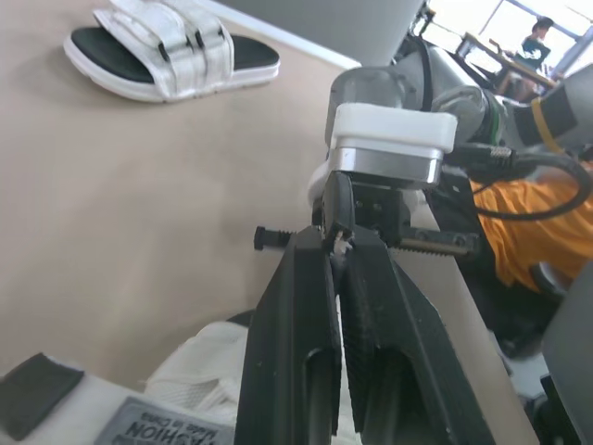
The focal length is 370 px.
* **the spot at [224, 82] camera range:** 38 cm
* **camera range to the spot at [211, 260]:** 22 cm
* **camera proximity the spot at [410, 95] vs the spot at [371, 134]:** the spot at [371, 134]
